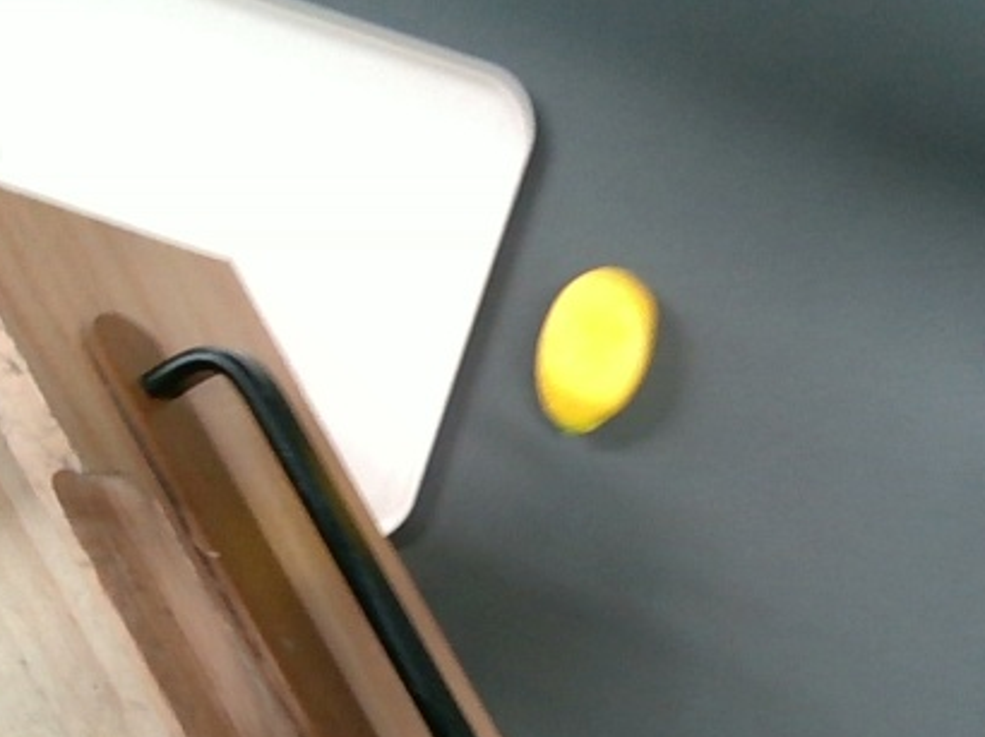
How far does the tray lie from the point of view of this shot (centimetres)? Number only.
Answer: 51.7
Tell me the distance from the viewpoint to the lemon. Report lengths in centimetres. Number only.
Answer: 46.0
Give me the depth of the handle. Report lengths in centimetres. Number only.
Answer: 18.7
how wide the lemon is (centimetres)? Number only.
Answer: 5.8
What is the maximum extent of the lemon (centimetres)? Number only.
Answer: 8.5
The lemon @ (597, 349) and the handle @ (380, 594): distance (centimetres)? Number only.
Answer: 29.0
